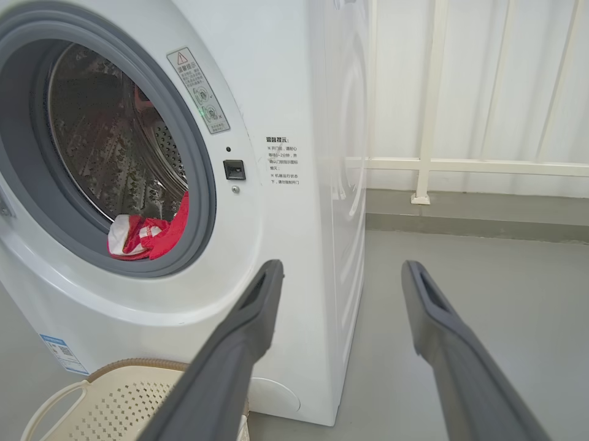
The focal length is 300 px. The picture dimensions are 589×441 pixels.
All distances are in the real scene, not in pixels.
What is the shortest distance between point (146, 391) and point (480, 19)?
1.398 m

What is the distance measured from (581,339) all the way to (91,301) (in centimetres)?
100.8

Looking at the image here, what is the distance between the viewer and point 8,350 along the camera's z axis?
0.797 metres

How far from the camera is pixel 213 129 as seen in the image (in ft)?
1.085

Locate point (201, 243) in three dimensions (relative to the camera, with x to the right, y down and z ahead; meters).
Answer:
(-0.120, 0.031, 0.407)

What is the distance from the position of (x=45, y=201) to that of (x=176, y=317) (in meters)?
0.258

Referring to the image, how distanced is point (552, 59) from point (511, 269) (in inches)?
28.68

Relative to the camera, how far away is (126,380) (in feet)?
1.759

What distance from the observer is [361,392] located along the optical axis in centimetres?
56.3

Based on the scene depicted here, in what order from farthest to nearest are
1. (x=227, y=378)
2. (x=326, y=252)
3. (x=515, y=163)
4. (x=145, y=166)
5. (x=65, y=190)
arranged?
(x=515, y=163)
(x=145, y=166)
(x=65, y=190)
(x=326, y=252)
(x=227, y=378)

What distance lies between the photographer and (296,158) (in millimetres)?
296

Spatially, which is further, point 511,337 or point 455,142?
point 455,142

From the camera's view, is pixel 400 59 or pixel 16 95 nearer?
pixel 16 95

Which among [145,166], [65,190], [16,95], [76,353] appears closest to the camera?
[16,95]

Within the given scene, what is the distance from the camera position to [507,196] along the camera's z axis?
1173 mm

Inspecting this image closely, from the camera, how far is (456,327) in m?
0.072

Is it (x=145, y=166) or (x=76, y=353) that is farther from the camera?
(x=145, y=166)

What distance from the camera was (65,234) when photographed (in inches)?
19.08

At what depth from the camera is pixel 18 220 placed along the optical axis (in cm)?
50.2

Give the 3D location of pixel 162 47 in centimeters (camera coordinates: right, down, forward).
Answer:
(-12.4, -16.4, 31.1)

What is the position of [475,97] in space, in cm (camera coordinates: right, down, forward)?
(66.4, -45.6, 106.2)

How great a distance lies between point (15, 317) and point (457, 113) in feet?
5.223

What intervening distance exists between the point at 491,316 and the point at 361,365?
1.233 feet
